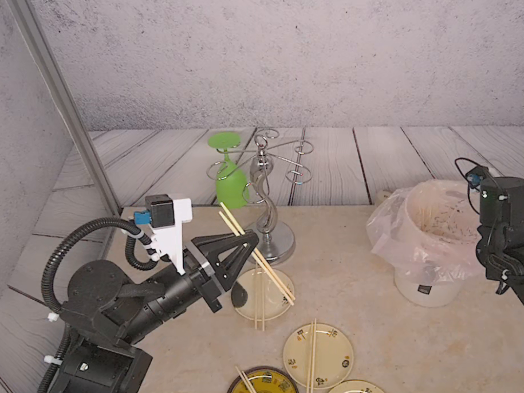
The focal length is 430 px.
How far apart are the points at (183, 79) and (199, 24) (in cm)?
13.3
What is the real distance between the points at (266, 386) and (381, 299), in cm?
34.4
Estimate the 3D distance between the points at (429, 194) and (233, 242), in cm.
57.6
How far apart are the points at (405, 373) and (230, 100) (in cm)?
73.3
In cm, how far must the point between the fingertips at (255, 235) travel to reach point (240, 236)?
2.4
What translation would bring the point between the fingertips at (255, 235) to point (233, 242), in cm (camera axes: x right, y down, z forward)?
-2.6, 0.9, -2.2
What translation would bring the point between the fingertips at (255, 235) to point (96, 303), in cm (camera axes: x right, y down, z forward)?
-14.5, 6.8, -13.7
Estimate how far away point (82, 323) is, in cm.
42.2
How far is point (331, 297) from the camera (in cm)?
104.8
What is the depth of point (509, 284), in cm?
54.6
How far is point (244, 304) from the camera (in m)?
1.027
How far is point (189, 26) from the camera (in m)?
0.894
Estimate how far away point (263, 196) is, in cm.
101.9
